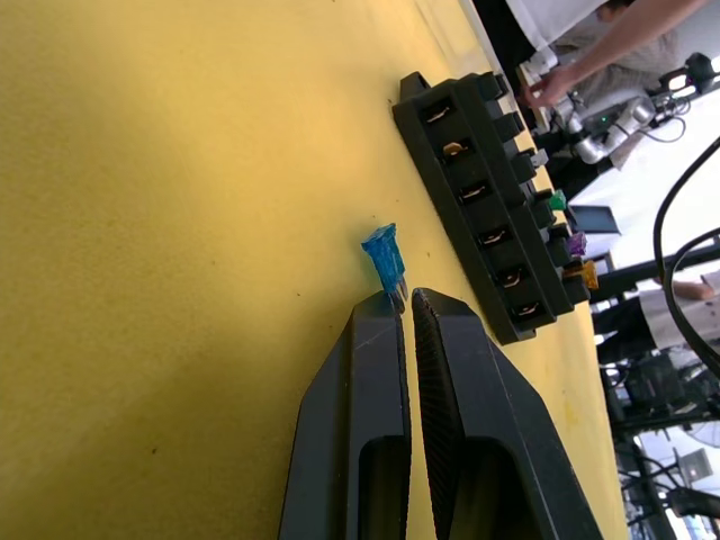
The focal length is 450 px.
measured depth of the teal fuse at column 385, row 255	4 inches.
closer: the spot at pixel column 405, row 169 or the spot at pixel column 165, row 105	The spot at pixel column 165, row 105.
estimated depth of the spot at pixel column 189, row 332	3 inches.
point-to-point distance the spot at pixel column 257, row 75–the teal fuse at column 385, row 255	2 inches.
